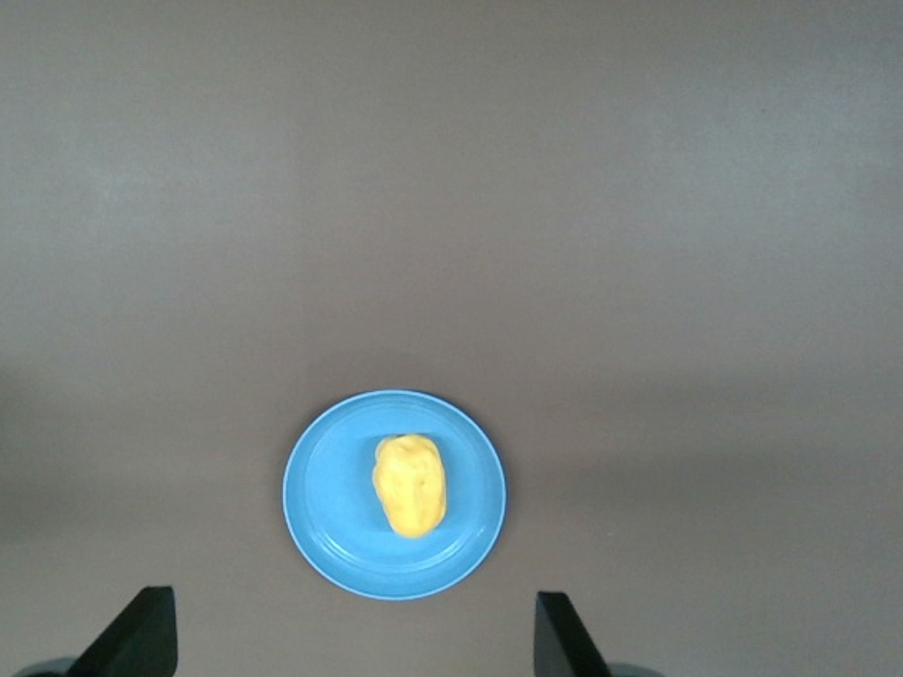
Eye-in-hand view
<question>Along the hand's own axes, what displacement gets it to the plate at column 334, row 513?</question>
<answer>Move the gripper 47 mm left, 107 mm down and 390 mm forward.</answer>
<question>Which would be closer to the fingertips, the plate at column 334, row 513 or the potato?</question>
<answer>Closest is the potato.</answer>
